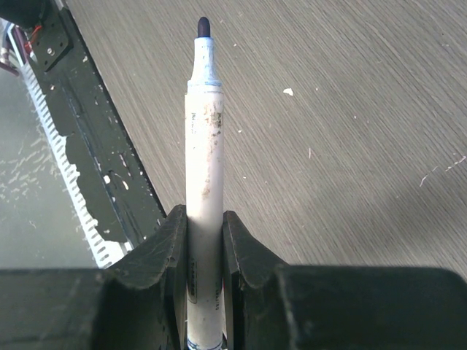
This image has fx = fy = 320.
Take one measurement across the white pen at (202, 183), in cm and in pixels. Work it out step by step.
Real span ≈ 1.4 cm
Opposite edges: (186, 183), (222, 183)
Span in the image = 222 - 186 = 36 px
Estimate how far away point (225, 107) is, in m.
0.345
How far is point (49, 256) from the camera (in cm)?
46.7
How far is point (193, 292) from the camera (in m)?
0.122
